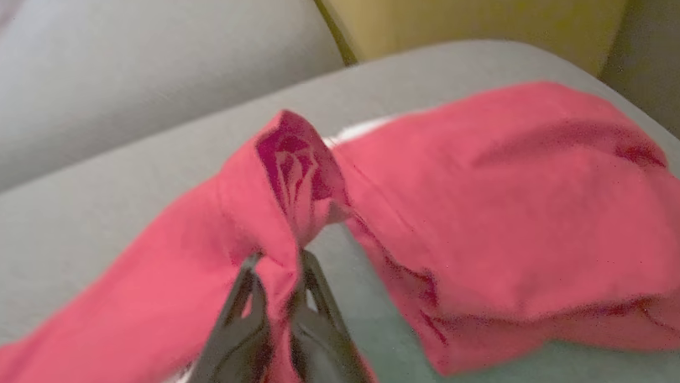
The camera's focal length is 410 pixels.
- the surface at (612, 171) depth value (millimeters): 202
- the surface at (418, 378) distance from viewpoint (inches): 6.9
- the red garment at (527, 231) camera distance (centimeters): 17.9
